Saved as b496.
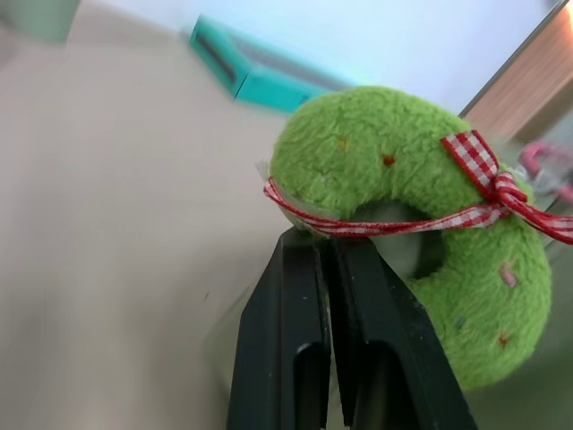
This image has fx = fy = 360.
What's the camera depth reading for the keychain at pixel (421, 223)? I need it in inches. Around 3.3 in.
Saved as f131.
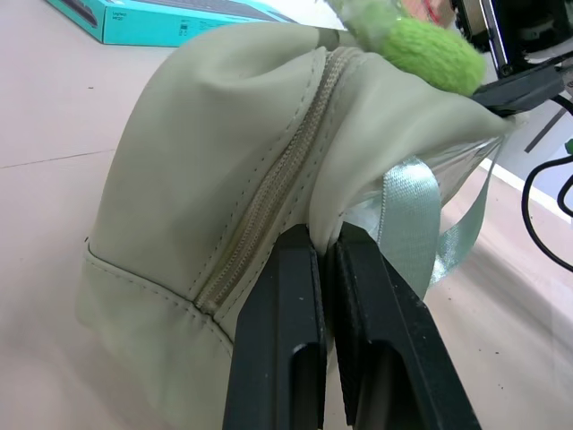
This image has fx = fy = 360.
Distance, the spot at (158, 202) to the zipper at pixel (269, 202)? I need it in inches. Around 1.3 in.
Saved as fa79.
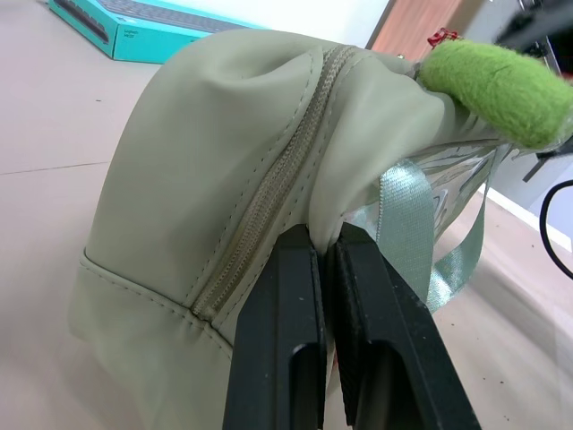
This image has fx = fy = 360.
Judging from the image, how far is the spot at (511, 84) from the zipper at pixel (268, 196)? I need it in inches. Around 2.9 in.
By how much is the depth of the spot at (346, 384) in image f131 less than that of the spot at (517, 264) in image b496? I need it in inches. 0.8 in.
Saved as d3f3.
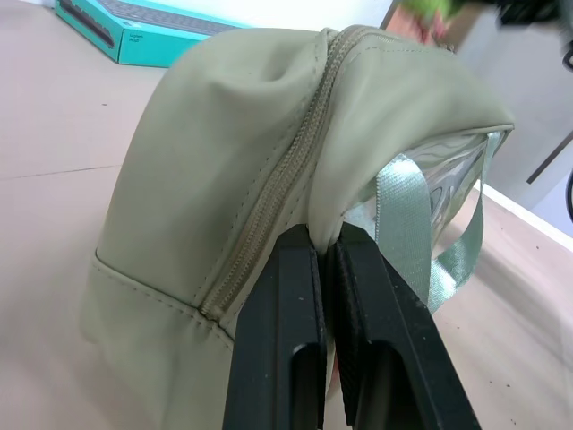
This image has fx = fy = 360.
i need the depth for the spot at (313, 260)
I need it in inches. Around 3.0 in.
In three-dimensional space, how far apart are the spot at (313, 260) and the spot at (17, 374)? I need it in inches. Around 5.4 in.
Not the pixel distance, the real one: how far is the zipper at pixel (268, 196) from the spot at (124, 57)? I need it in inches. Around 16.6 in.
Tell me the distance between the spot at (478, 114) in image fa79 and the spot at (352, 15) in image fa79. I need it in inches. Around 41.8 in.
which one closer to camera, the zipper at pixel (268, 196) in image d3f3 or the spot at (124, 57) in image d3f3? The zipper at pixel (268, 196) in image d3f3.
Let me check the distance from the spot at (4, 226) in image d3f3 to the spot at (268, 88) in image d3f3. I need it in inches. Around 6.9 in.
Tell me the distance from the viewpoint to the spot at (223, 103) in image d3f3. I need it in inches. Around 3.9 in.
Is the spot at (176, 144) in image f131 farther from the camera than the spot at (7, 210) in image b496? Nope.
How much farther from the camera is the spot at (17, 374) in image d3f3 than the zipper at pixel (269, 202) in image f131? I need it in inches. 1.3 in.
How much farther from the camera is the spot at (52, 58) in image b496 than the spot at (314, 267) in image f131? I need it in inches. 9.4 in.
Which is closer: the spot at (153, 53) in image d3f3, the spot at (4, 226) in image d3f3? The spot at (4, 226) in image d3f3.
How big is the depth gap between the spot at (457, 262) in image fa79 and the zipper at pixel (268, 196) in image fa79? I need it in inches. Around 4.4 in.
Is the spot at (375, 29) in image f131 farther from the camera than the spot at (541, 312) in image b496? Yep.
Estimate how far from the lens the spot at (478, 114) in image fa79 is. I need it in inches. Around 4.2 in.
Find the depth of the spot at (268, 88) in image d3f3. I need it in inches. Around 3.8 in.
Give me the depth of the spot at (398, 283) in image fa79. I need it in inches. Around 2.7 in.
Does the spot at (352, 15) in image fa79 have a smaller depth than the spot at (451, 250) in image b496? Nope.
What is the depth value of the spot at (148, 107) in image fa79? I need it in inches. Around 4.0 in.
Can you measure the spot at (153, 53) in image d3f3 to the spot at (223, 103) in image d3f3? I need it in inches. Around 16.7 in.
